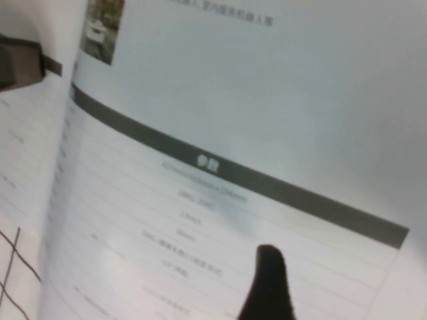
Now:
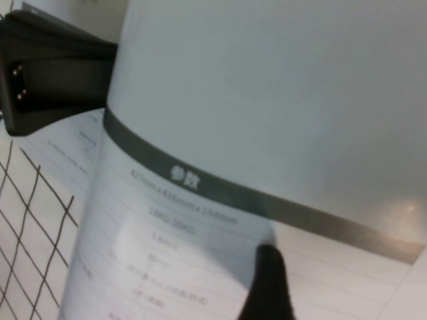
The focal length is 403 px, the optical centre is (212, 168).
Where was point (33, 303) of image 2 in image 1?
out of view
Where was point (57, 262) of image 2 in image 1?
out of view
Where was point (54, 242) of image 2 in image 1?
out of view
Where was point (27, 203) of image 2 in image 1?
out of view
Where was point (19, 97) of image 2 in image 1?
out of view
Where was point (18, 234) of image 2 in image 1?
out of view
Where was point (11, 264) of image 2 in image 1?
out of view
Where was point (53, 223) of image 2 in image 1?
out of view
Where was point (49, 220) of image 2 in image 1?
out of view
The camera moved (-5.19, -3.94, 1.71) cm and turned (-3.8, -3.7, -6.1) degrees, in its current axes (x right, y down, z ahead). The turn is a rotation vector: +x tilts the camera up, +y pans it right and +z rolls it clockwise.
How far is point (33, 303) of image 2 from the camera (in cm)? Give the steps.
Match in image 1: out of view, so can't triangulate
Depth by eye ≈ 37.8 cm
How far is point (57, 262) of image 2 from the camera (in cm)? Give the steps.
Match in image 1: out of view, so can't triangulate
Depth by eye ≈ 33.6 cm
